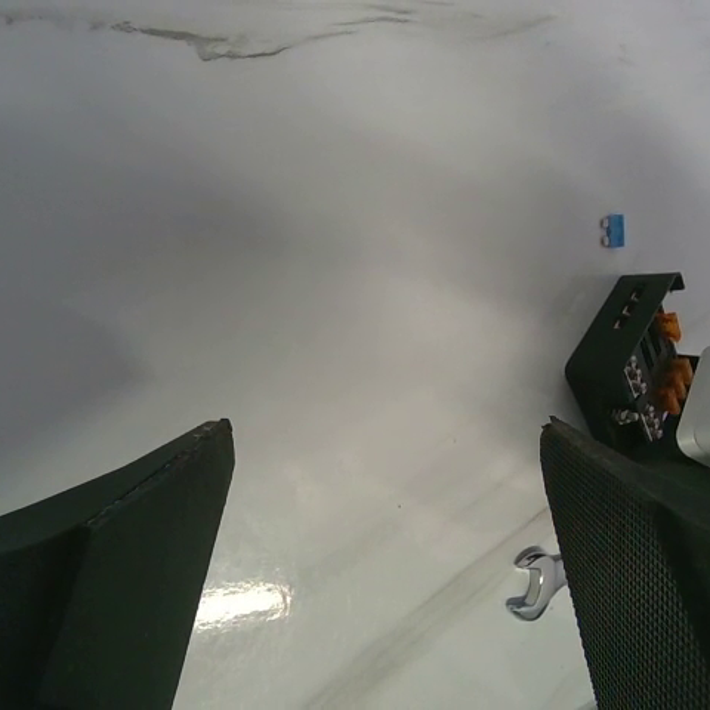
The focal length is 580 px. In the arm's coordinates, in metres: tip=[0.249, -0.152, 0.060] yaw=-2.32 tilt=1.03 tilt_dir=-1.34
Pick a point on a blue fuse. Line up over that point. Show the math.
Blue fuse: pixel (614, 225)
Spot straight below the gripper: (256, 402)
Error right in the picture ≈ 0.229 m
Error up in the picture ≈ 0.077 m
Picture right, in the arm's axes = (cos(yaw), sin(yaw)) = (cos(-2.32), sin(-2.32)) = (-0.681, -0.732)
Picture up, in the arm's axes = (-sin(yaw), cos(yaw)) = (0.732, -0.681)
Move = error right × picture right + error up × picture up = 0.229 × (-0.681, -0.732) + 0.077 × (0.732, -0.681) = (-0.100, -0.220) m
Target = tip + move = (0.249, -0.152) + (-0.100, -0.220) = (0.149, -0.372) m
Length of the move = √((-0.100)² + (-0.220)²) = 0.242 m
Lined up already (within 0.02 m)? 0.242 ≥ 0.02, so no
